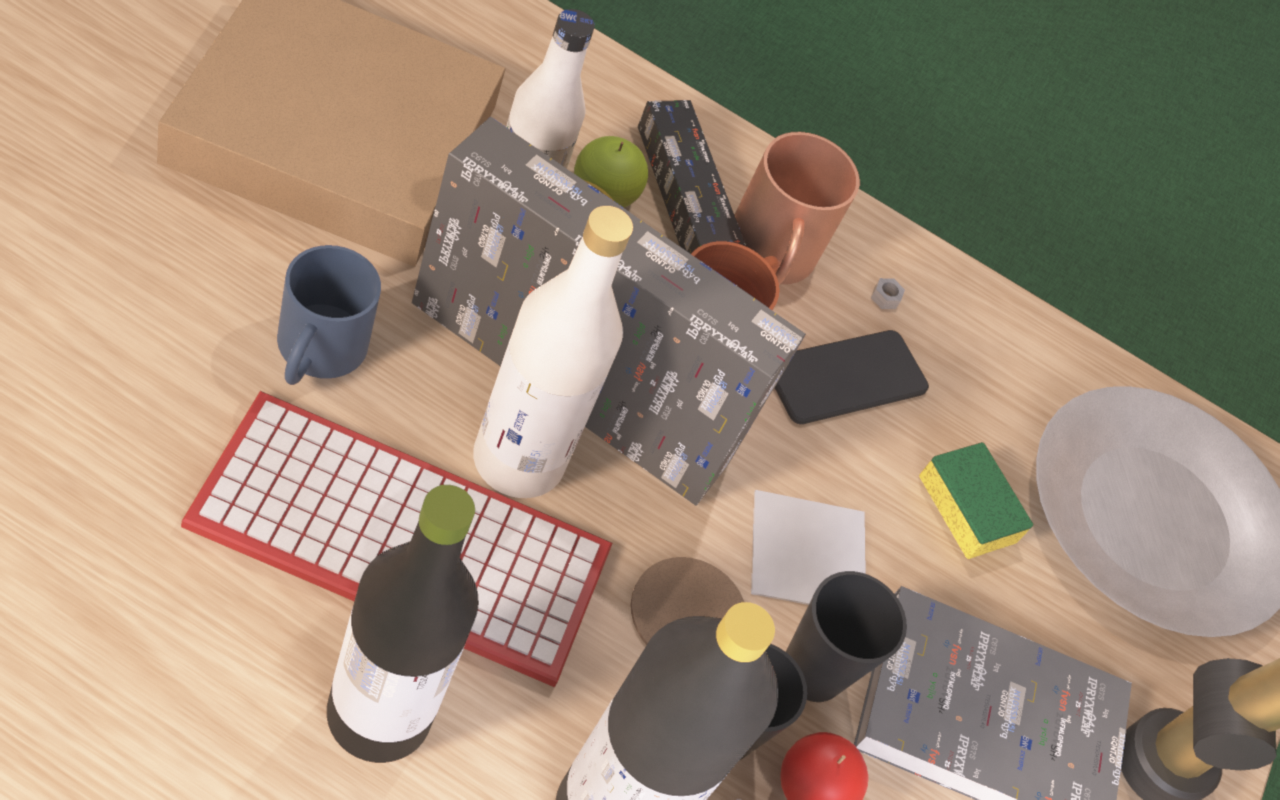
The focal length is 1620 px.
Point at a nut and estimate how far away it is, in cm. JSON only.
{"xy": [889, 288], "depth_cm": 151.3}
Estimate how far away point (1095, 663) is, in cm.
134.8
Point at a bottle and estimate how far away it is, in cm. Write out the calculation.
Pixel: (682, 712)
Opposite edges: (624, 681), (742, 755)
Apparent span = sqrt((742 - 624)^2 + (755 - 681)^2) = 139 px
True span: about 8.4 cm
Depth = focal length * true span / apparent span = 1620 * 8.4 / 139 = 97.9 cm
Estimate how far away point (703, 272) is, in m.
1.214
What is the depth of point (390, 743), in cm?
111.2
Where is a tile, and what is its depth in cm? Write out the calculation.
Pixel: (802, 545)
Opposite edges: (753, 546), (864, 550)
Apparent span = sqrt((864 - 753)^2 + (550 - 546)^2) = 111 px
True span: about 9.6 cm
Depth = focal length * true span / apparent span = 1620 * 9.6 / 111 = 140.1 cm
